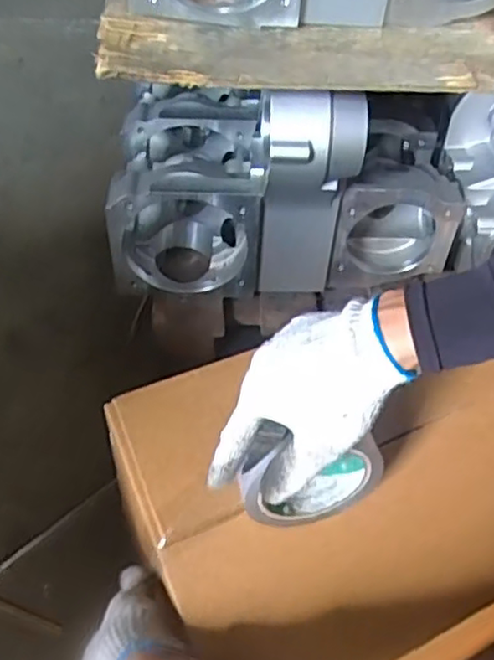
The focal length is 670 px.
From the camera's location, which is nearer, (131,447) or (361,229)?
(131,447)

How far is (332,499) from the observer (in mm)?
513

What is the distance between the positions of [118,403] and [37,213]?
732 mm

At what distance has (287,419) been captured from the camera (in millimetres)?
432

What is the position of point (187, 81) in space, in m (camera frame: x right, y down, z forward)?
(-0.060, -0.253, 0.668)

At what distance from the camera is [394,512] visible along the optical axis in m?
0.544

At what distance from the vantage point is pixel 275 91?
697 millimetres

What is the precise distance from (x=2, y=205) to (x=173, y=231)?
0.443 metres

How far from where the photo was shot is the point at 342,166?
0.749 meters

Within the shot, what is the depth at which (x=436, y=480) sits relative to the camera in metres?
0.562

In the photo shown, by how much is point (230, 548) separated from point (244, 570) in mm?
20

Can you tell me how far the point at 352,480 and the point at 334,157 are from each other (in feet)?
1.250

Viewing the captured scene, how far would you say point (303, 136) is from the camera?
2.331 ft

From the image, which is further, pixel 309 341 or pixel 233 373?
pixel 233 373

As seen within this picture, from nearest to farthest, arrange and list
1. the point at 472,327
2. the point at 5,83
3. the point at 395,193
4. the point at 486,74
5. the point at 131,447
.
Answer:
the point at 472,327 → the point at 131,447 → the point at 486,74 → the point at 395,193 → the point at 5,83

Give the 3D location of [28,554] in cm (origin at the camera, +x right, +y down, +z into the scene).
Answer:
(-26.3, 27.0, 83.8)

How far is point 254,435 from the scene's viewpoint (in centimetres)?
44.8

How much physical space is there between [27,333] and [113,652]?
0.640 meters

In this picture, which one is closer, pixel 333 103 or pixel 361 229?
pixel 333 103

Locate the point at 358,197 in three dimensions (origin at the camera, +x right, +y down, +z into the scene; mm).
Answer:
(144, -171, 844)

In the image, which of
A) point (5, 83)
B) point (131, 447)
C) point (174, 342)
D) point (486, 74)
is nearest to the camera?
point (131, 447)

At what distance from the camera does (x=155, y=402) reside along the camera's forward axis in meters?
0.597

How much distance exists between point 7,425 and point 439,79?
72.6 centimetres
